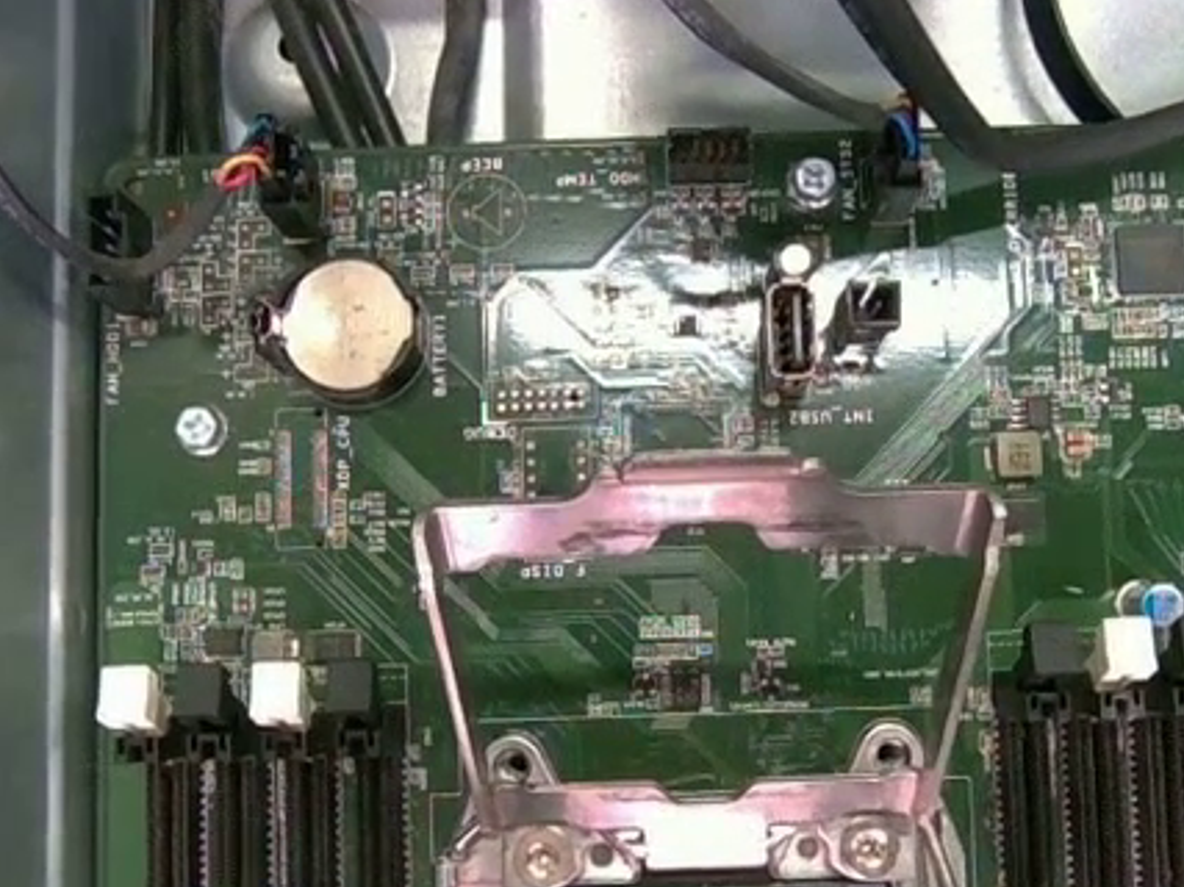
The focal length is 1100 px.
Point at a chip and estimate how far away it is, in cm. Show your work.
Pixel: (1152, 264)
Opposite edges: (1152, 223), (1152, 295)
Apparent span = 295 - 223 = 72 px
Real span ≈ 1.1 cm
Distance = focal length · real span / apparent span = 1100 · 1.1 / 72 = 16.8 cm
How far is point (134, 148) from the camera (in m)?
0.182
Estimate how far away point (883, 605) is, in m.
0.167
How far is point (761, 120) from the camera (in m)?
0.186
